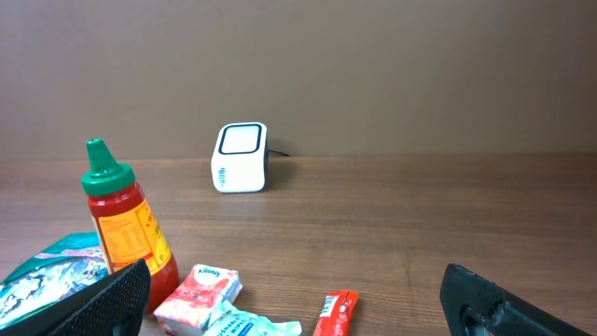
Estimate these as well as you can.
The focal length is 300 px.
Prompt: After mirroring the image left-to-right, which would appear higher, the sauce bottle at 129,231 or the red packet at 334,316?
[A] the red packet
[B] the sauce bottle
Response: B

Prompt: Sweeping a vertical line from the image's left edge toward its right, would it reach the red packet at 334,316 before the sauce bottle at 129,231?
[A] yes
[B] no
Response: B

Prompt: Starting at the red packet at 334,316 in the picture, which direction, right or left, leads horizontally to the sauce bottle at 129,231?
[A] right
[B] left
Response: B

